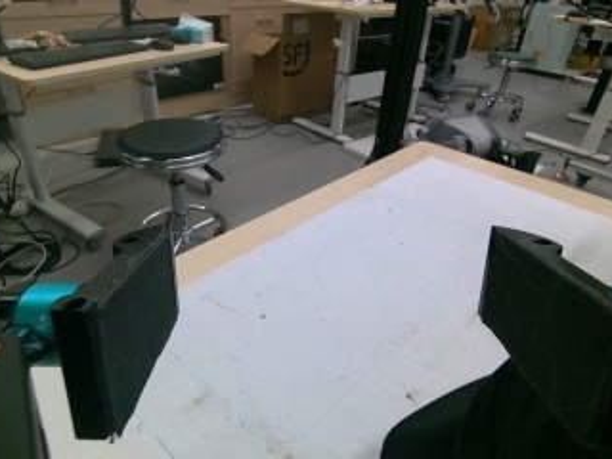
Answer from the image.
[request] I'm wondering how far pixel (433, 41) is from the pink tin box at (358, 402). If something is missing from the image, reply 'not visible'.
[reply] not visible
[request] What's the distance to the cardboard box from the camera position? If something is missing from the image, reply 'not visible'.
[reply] I'd estimate 2.64m.
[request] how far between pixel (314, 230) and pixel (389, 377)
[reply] My estimate is 0.23m.
